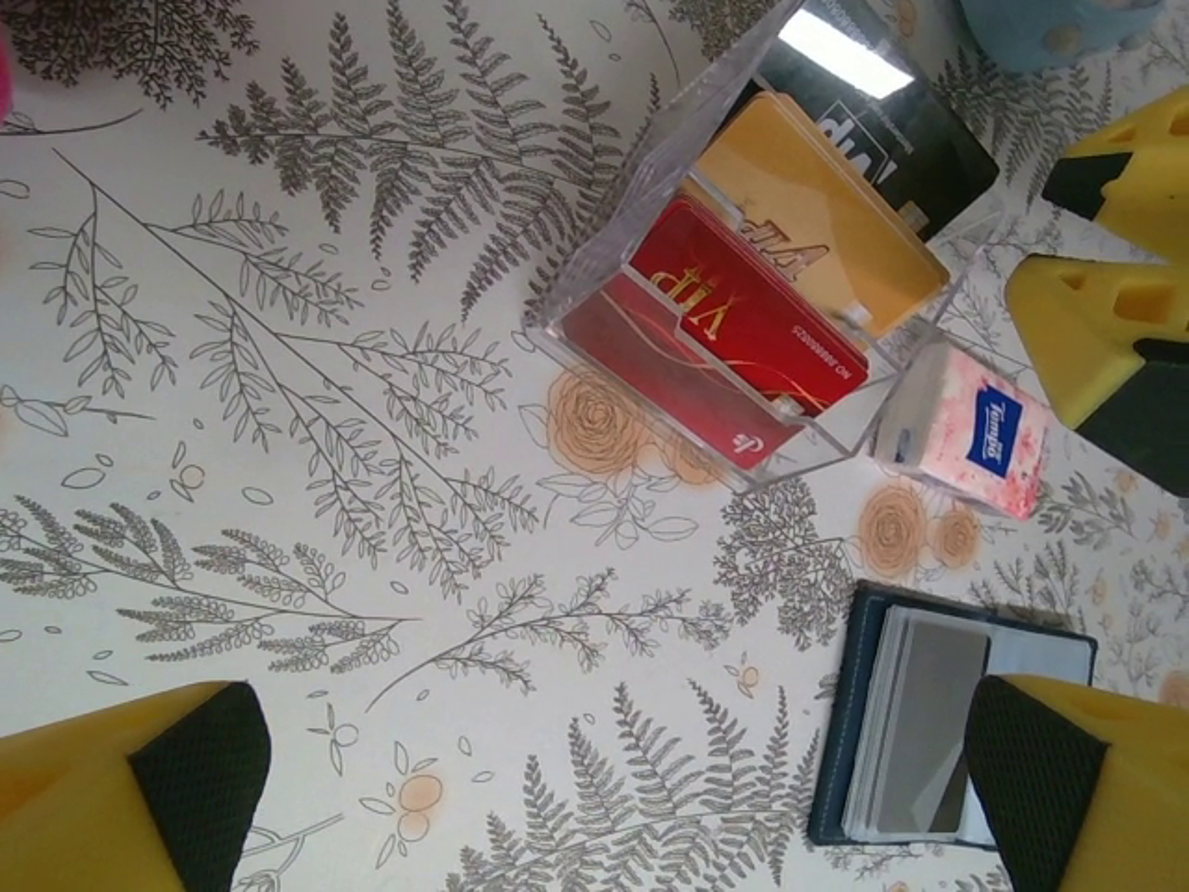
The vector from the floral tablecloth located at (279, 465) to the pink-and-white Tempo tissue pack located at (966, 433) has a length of 0.250 m.
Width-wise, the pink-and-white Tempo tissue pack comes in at 0.052 m.
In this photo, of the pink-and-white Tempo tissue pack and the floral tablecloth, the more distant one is the pink-and-white Tempo tissue pack.
